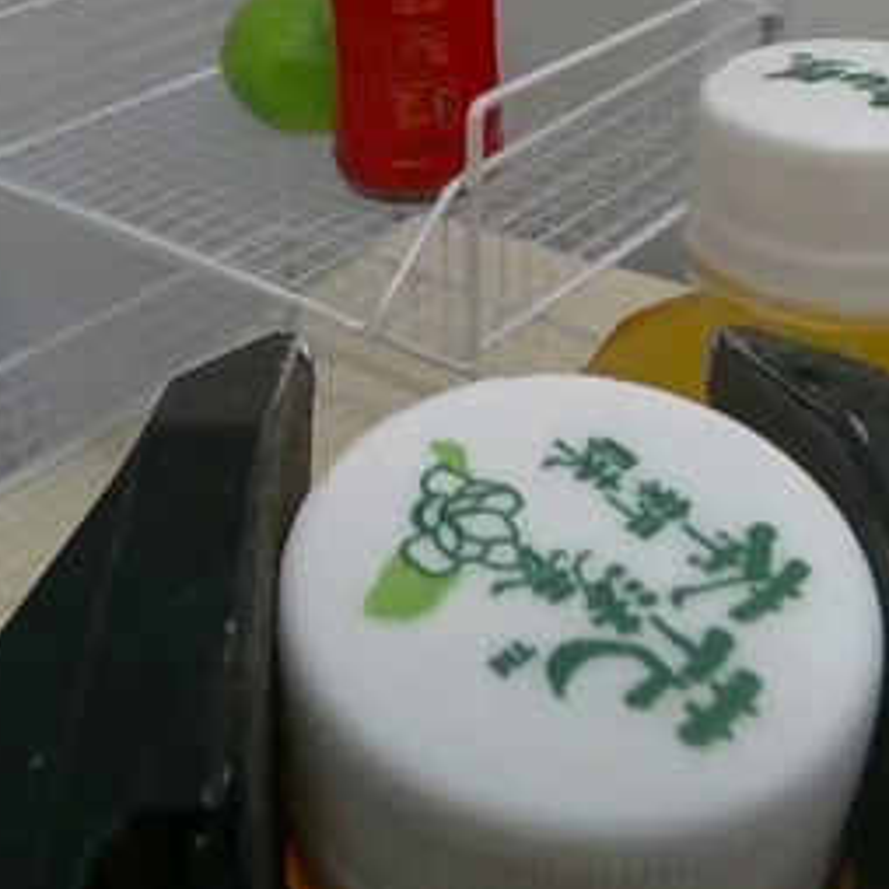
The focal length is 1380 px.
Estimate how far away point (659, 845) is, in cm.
6.0
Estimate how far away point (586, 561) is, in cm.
7.0
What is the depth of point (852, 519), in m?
0.077
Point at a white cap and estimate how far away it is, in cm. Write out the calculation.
Position in the image: (582, 624)
Opposite edges: (288, 714), (873, 714)
Span in pixels = 873 - 288 = 585 px
True span: about 2.8 cm
Distance = focal length * true span / span in pixels = 1380 * 2.8 / 585 = 6.6 cm
